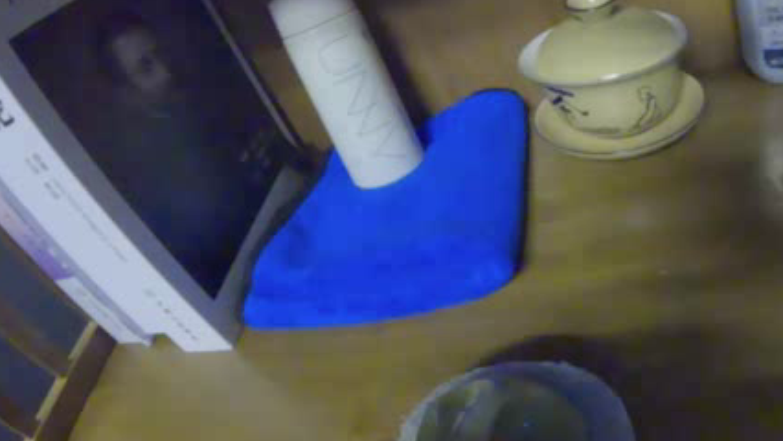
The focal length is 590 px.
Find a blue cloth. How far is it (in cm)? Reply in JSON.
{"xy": [383, 254], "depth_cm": 25.5}
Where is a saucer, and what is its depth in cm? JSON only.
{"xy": [603, 147], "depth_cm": 27.4}
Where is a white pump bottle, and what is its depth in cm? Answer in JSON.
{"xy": [333, 52], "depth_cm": 28.2}
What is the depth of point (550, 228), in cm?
26.1
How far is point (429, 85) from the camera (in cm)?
34.3
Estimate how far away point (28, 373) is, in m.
0.247
